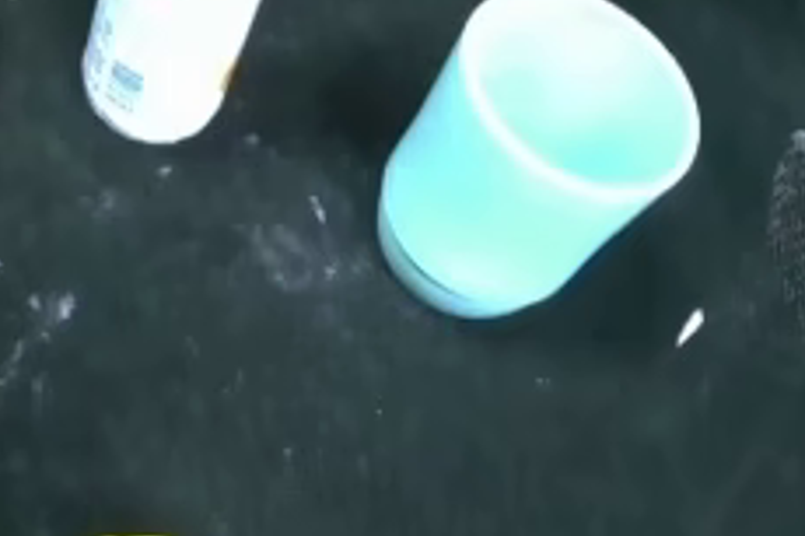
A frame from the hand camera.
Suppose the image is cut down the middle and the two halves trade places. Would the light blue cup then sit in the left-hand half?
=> yes
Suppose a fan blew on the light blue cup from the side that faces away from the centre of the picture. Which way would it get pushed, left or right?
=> left
